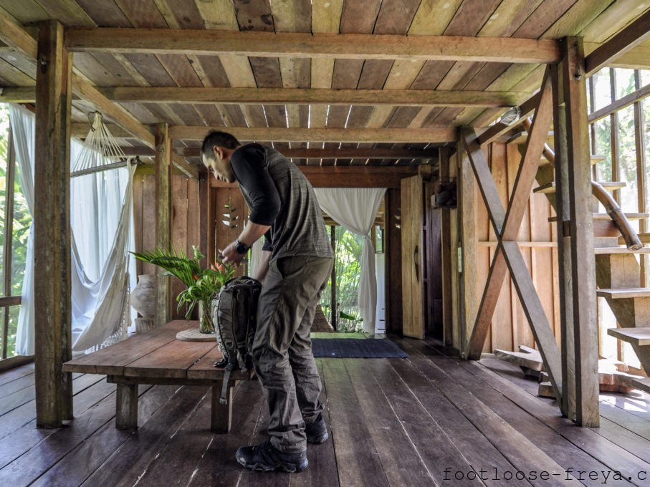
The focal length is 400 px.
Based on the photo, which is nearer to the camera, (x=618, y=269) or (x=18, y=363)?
(x=618, y=269)

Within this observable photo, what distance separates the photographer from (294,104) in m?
3.13

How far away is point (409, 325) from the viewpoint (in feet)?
17.4

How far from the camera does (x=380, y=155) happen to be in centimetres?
488

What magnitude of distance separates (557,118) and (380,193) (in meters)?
3.37

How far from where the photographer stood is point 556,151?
2.51 metres

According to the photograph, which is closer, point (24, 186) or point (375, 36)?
point (375, 36)

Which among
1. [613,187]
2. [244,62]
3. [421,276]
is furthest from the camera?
[421,276]

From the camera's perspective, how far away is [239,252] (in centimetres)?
183

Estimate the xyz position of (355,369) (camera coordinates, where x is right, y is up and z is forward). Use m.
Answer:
(0.26, -1.09, 3.47)

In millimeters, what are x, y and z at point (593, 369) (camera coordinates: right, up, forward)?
(1513, -714, 2329)

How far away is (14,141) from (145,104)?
1191 millimetres

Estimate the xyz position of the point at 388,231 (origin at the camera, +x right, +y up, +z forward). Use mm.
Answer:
(913, 170, 5829)

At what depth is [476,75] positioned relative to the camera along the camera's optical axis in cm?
295

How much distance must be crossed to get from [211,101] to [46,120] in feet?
4.00

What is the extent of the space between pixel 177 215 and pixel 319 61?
382 centimetres

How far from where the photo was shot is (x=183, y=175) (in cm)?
587

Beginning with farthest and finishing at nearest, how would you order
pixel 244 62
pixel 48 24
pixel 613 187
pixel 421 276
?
pixel 421 276, pixel 613 187, pixel 244 62, pixel 48 24

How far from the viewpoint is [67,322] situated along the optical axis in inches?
85.7

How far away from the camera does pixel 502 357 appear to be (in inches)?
154

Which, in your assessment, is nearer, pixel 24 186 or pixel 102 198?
pixel 24 186

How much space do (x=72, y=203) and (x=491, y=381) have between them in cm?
418

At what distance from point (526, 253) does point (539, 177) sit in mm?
834
